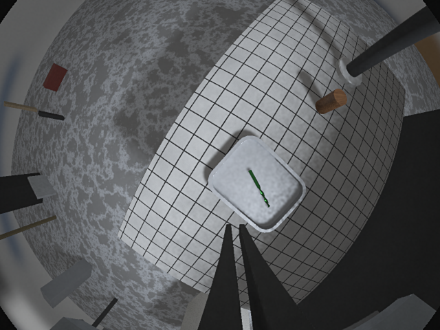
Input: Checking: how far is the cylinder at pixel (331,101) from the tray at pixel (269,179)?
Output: 0.21 m
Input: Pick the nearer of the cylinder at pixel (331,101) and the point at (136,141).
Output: The cylinder at pixel (331,101)
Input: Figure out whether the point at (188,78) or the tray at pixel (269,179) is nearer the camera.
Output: The tray at pixel (269,179)
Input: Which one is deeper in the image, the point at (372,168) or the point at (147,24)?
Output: The point at (147,24)
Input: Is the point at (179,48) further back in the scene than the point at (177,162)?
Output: Yes
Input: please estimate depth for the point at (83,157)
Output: 1.32 m
